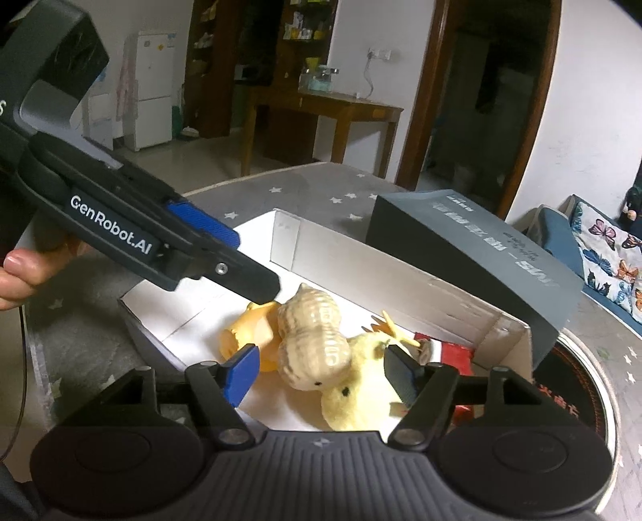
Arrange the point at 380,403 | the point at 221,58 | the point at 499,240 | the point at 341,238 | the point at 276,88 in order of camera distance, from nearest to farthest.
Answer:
the point at 380,403, the point at 341,238, the point at 499,240, the point at 276,88, the point at 221,58

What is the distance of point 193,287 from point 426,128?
87.02 inches

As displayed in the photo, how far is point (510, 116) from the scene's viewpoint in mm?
2435

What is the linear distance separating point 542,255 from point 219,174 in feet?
8.01

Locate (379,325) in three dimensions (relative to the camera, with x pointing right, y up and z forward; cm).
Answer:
(4.5, -3.8, 22.6)

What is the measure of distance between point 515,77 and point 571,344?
345.4 centimetres

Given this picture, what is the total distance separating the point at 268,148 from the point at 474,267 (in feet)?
9.55

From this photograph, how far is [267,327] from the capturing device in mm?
203

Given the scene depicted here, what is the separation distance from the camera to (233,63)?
282.8 cm

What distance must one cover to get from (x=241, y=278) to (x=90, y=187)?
7.5 centimetres

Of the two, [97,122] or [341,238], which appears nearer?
[341,238]

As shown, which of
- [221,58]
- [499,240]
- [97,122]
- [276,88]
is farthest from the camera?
[221,58]

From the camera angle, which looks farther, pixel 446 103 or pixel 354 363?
pixel 446 103

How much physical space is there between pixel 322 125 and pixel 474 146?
1.82 metres

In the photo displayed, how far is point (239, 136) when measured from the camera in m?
3.42

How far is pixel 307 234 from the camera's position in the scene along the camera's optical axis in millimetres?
295

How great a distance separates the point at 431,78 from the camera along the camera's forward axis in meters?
1.64

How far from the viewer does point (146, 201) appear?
0.300 feet

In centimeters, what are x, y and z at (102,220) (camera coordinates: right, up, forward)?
(-7.2, 1.9, 7.7)

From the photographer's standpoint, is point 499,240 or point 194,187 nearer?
point 499,240

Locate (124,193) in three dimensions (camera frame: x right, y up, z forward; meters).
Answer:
(-0.067, 0.029, 0.083)

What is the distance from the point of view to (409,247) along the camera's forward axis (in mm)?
353

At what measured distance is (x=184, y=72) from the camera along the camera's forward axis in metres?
2.94
